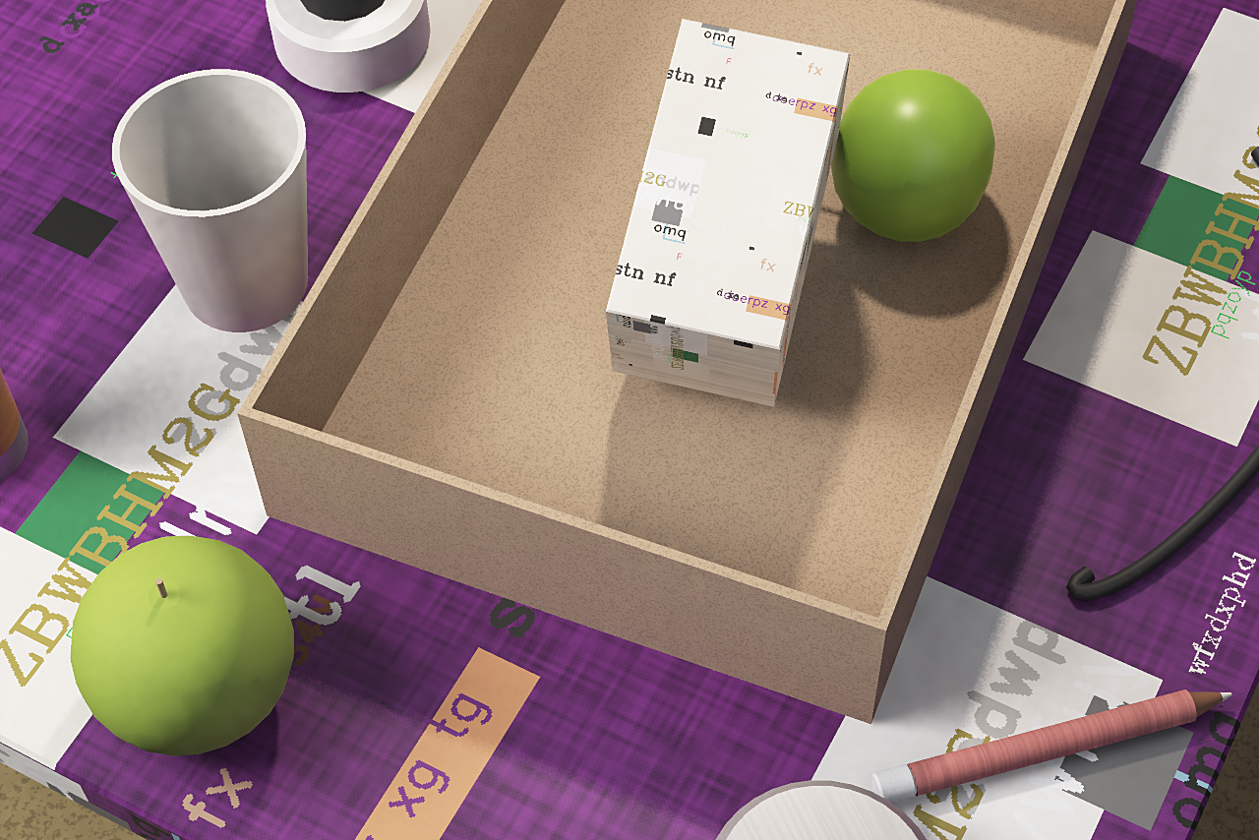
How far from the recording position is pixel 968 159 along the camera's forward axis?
3.119ft

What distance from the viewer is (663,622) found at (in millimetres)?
873

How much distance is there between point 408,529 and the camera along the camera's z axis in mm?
893

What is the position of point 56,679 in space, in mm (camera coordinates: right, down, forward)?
(-224, 102, 892)

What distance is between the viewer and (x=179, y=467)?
94.6 centimetres

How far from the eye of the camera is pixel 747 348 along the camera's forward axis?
2.868ft

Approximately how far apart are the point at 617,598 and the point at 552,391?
0.402 feet

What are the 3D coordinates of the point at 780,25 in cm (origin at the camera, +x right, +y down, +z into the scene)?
(7.1, -18.6, 107.5)

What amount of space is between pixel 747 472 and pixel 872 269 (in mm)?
120

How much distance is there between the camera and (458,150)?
1007mm

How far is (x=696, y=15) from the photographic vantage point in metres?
1.079

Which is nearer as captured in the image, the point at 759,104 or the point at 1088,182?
the point at 759,104

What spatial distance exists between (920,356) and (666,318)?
0.146 metres

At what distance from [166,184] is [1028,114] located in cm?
38.8

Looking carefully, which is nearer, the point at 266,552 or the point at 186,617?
the point at 186,617

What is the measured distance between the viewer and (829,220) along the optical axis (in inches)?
39.72

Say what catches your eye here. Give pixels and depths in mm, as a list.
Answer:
- box (726, 211): 883 mm
- marker (1043, 745): 856 mm

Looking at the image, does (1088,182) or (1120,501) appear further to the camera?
(1088,182)
